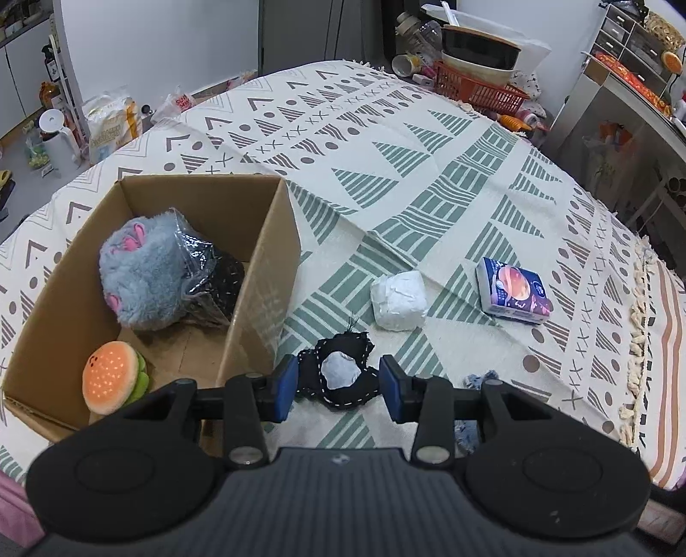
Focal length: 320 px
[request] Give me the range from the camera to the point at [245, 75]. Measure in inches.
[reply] Around 49.5 in
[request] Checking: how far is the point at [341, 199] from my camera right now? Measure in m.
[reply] Around 0.331 m
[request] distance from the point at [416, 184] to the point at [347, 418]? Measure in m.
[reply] Around 0.273 m
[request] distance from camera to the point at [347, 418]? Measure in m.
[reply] Around 0.210 m
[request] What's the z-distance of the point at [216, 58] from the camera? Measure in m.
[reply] Around 1.128 m
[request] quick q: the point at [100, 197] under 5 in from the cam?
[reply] No
